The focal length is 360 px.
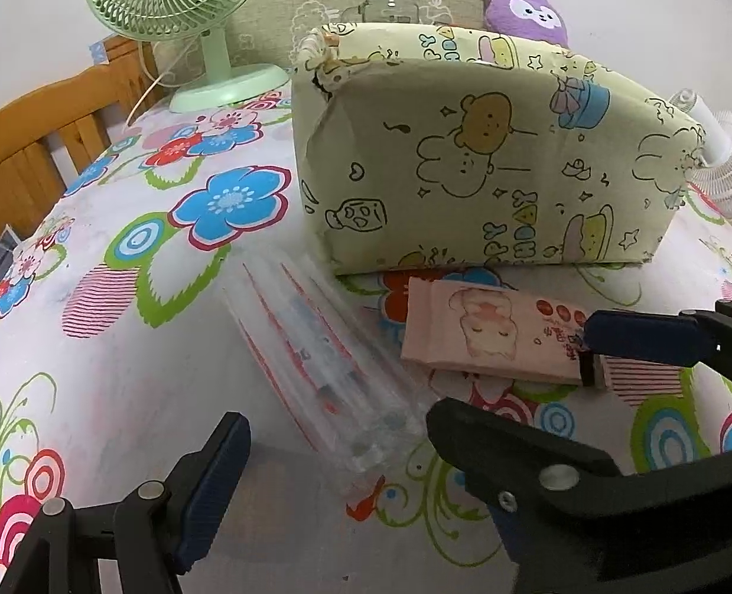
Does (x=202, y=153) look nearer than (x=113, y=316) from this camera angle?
No

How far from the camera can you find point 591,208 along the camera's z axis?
140 millimetres

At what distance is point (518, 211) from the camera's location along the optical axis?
0.461 feet

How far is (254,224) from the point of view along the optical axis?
20.3cm

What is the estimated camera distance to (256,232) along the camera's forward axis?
197mm

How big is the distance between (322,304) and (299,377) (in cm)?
3.6

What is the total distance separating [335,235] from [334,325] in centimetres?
3.7

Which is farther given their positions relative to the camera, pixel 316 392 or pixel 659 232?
pixel 659 232

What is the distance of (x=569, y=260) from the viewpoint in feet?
0.548

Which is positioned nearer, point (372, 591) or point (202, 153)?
point (372, 591)

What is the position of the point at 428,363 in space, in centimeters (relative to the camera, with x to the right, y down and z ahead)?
(2.2, 2.4, 12.7)

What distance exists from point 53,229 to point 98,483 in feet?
0.815

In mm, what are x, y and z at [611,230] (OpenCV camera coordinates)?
(123, -35, 150)

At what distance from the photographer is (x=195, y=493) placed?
6.8 cm

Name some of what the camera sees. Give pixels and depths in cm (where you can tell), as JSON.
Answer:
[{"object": "flowered tabletop", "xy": [127, 371], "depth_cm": 13.7}, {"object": "pale green fabric bin", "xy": [482, 159], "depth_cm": 12.1}, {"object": "clear plastic sleeve", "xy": [328, 359]}]

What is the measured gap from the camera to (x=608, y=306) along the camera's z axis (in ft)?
0.515

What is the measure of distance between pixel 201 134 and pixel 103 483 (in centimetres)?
32.9

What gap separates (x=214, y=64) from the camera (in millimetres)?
389
